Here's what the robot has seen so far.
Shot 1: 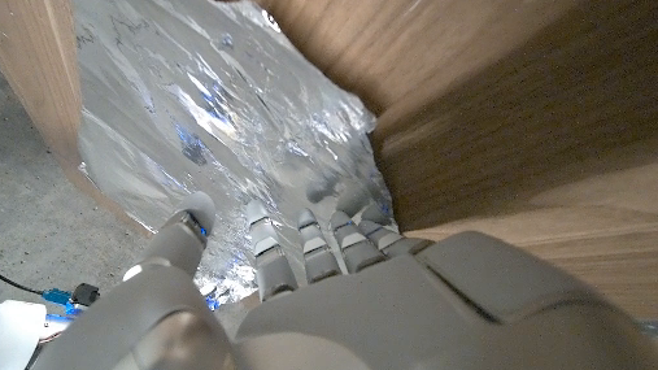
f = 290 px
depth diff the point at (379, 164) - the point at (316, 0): 43 millimetres
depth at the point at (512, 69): 98 millimetres
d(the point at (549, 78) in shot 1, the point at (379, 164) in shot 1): 66 millimetres
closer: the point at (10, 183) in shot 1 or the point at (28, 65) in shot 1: the point at (28, 65) in shot 1
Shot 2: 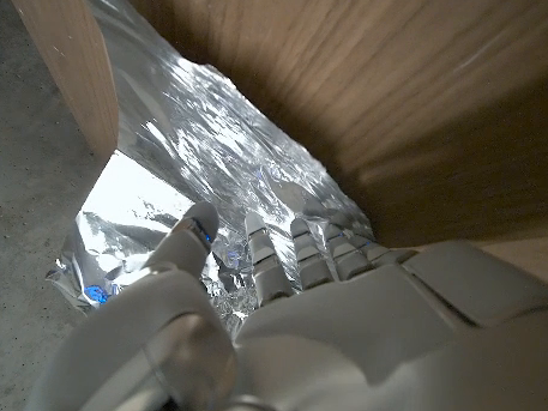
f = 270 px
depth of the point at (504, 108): 79 millimetres
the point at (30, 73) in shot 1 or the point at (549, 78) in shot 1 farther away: the point at (30, 73) in shot 1
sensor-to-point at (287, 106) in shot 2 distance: 134 millimetres
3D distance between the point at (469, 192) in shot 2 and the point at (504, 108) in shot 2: 37 millimetres
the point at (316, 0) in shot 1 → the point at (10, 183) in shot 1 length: 871 millimetres
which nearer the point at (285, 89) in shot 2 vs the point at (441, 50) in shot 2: the point at (441, 50) in shot 2
